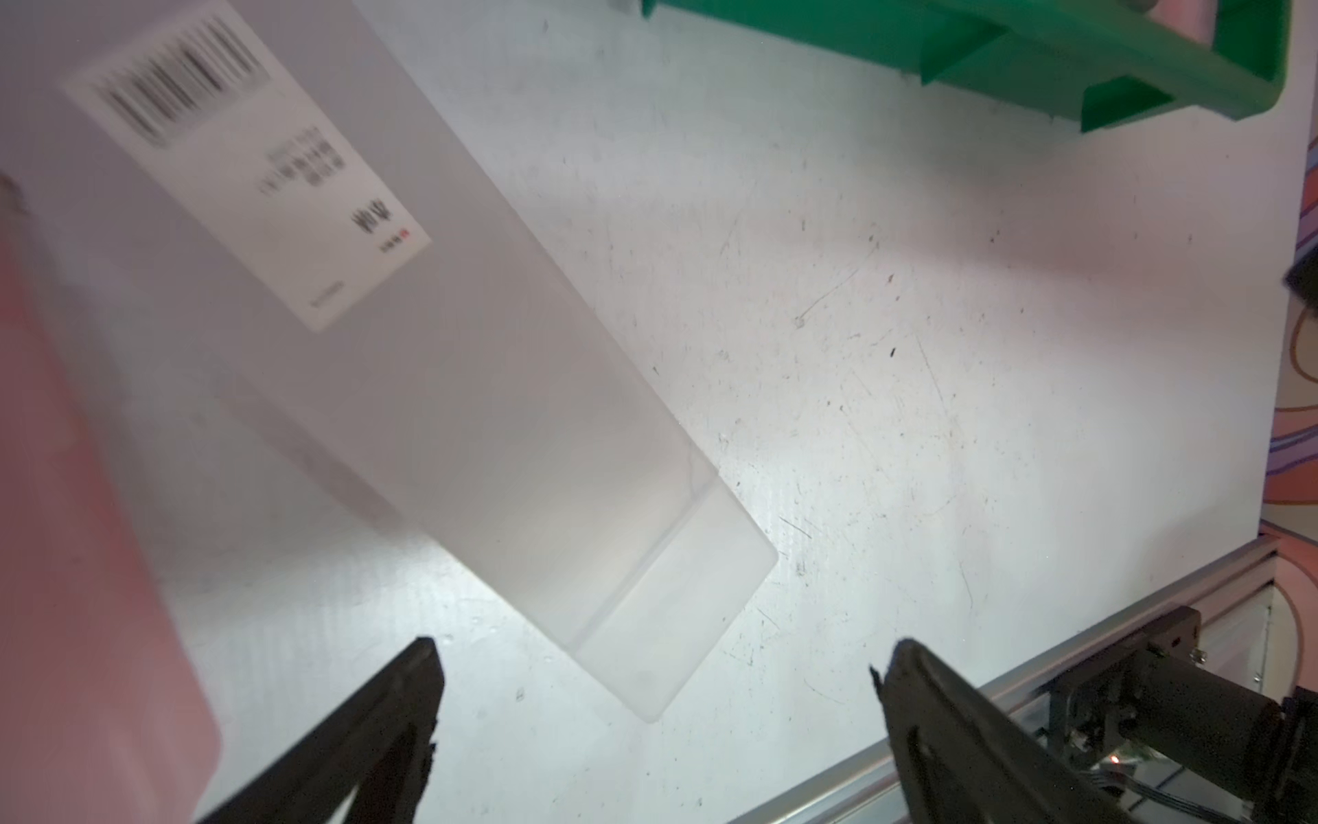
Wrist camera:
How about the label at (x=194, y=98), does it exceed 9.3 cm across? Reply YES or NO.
NO
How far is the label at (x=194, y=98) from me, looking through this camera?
4.3 in.
